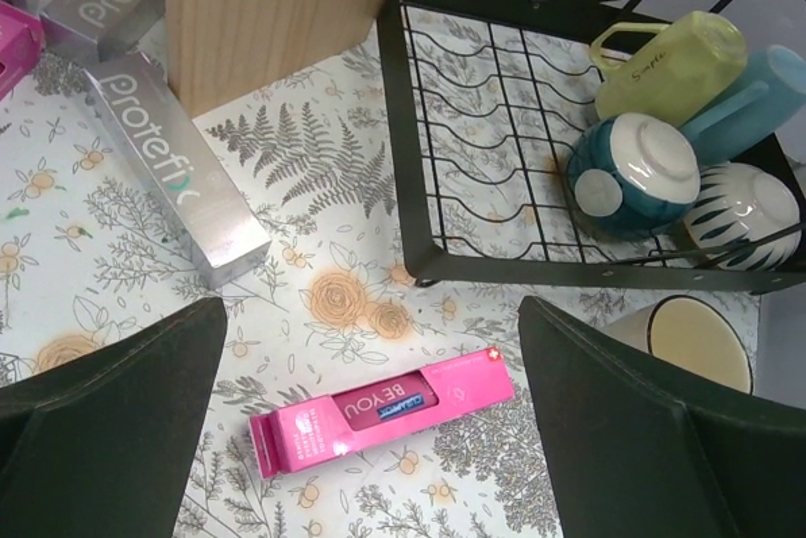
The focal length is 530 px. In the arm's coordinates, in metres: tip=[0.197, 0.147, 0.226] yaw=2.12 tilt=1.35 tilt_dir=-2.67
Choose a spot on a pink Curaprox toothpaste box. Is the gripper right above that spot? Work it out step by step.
Pink Curaprox toothpaste box: pixel (312, 431)
Spot straight below the gripper: (274, 411)
Error right in the picture ~ 0.023 m
Error up in the picture ~ -0.010 m
Picture right, in the arm's axes = (cos(yaw), sin(yaw)) = (cos(2.12), sin(2.12)) = (-0.522, 0.853)
Picture up, in the arm's axes = (-sin(yaw), cos(yaw)) = (-0.853, -0.522)
Move = error right * picture right + error up * picture up = 0.023 * (-0.522, 0.853) + (-0.010) * (-0.853, -0.522) = (-0.003, 0.025) m
Goal = tip + move = (0.197, 0.147) + (-0.003, 0.025) = (0.194, 0.172) m
Length of the move = sqrt((-0.003)**2 + 0.025**2) = 0.025 m
Lined up (within 0.02 m)? 0.025 >= 0.02, so no
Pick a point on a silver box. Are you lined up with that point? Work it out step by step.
Silver box: pixel (147, 123)
Spot straight below the gripper: (274, 411)
Error right in the picture ~ -0.100 m
Error up in the picture ~ 0.176 m
Picture right, in the arm's axes = (cos(yaw), sin(yaw)) = (cos(2.12), sin(2.12)) = (-0.522, 0.853)
Picture up, in the arm's axes = (-sin(yaw), cos(yaw)) = (-0.853, -0.522)
Move = error right * picture right + error up * picture up = -0.100 * (-0.522, 0.853) + 0.176 * (-0.853, -0.522) = (-0.098, -0.177) m
Goal = tip + move = (0.197, 0.147) + (-0.098, -0.177) = (0.099, -0.030) m
Length of the move = sqrt((-0.098)**2 + (-0.177)**2) = 0.202 m
Lined up (within 0.02 m)? 0.202 >= 0.02, so no
